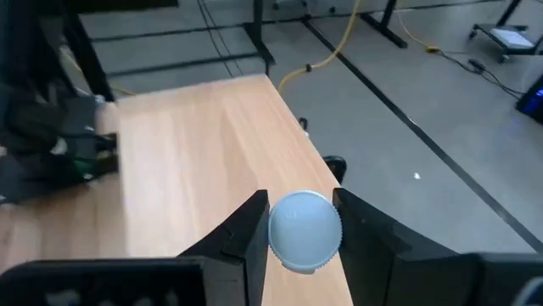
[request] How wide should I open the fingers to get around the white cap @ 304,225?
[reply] 2.5 cm or so.
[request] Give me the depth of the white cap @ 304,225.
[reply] 9.0 cm, roughly.
